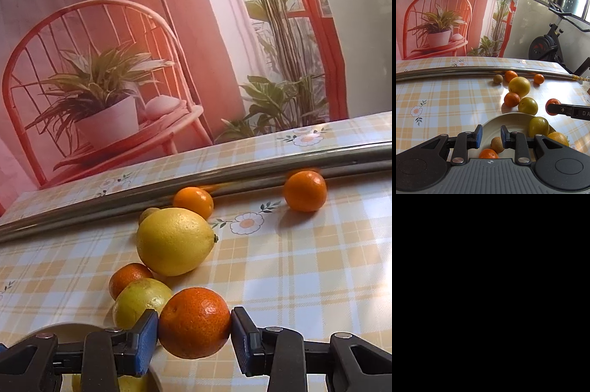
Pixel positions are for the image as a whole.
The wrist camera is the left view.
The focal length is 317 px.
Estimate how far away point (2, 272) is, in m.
0.39
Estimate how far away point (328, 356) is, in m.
0.09
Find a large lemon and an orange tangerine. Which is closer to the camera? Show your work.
Large lemon: at (175, 240), depth ~ 23.5 cm
Orange tangerine: at (195, 322), depth ~ 12.7 cm
Compare the depths: 12.7 < 23.5
Closer: orange tangerine
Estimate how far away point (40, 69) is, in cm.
53.1
